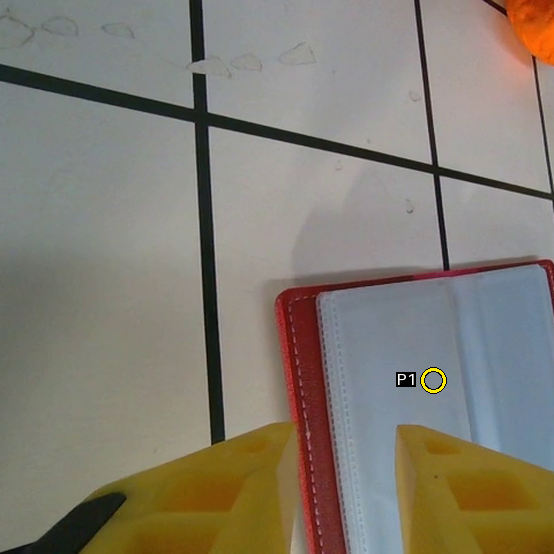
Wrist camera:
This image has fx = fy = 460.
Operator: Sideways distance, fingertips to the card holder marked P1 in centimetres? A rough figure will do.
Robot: right by 3
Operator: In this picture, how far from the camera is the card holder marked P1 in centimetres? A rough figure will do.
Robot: 16
